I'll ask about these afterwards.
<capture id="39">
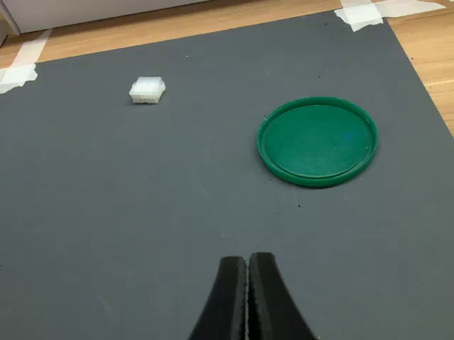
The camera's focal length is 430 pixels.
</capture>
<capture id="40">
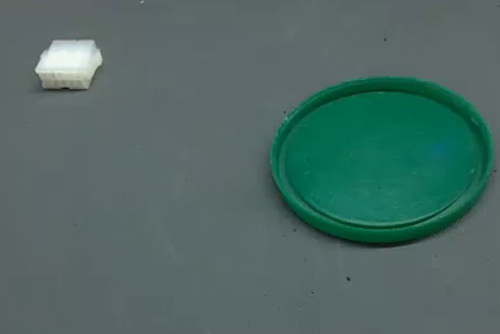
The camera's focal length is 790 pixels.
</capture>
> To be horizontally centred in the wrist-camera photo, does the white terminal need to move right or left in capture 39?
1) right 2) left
1
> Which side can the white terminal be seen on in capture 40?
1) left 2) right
1
